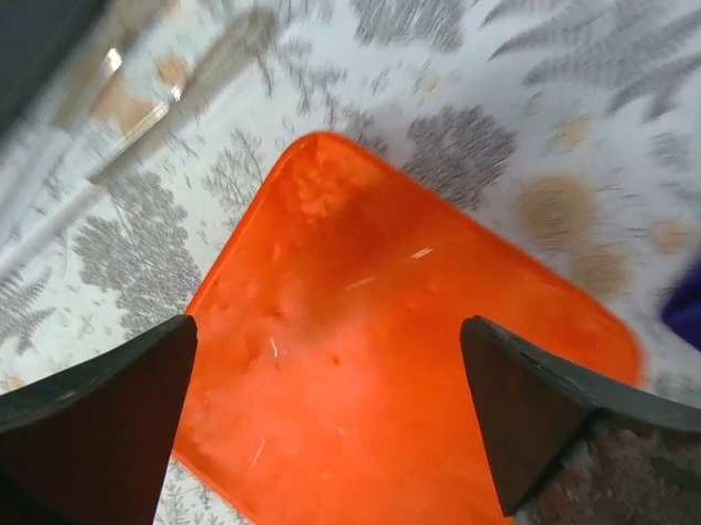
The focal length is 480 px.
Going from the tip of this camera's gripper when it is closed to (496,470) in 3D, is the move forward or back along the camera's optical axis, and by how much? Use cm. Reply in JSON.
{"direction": "back", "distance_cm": 2.8}

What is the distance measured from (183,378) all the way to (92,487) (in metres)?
0.052

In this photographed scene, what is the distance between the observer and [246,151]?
0.285m

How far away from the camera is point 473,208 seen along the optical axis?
26.5 cm

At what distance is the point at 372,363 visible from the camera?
8.60 inches

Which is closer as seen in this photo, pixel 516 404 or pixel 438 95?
pixel 516 404

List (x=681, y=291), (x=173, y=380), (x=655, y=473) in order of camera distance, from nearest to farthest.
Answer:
(x=655, y=473), (x=173, y=380), (x=681, y=291)

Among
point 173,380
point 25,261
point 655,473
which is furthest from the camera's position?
point 25,261

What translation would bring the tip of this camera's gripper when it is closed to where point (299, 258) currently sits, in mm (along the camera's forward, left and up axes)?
(71, 17, 22)

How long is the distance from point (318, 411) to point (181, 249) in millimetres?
142

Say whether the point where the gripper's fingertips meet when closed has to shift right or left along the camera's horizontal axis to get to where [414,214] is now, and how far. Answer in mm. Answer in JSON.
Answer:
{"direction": "right", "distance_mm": 35}

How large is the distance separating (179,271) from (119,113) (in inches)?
4.28

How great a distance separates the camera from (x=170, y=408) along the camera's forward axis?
0.124 metres

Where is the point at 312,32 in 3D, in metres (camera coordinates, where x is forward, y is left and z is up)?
(0.272, 0.022, 0.133)

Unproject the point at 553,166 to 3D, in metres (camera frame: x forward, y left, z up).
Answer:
(0.256, -0.108, 0.051)

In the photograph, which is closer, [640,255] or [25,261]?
[640,255]

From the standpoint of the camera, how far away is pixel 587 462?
78 millimetres

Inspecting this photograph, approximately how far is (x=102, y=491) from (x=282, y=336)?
5.44 inches

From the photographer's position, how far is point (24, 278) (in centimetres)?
32.1

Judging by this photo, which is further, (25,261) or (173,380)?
(25,261)

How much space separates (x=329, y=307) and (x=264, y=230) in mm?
47

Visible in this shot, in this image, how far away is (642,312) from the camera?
255 mm

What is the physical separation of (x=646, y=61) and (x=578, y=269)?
0.361 ft

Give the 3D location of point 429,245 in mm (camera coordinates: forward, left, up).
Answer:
(208, -34, 7)

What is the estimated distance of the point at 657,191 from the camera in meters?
0.249

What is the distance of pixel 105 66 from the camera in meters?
0.296

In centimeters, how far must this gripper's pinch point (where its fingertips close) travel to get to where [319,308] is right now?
7.2
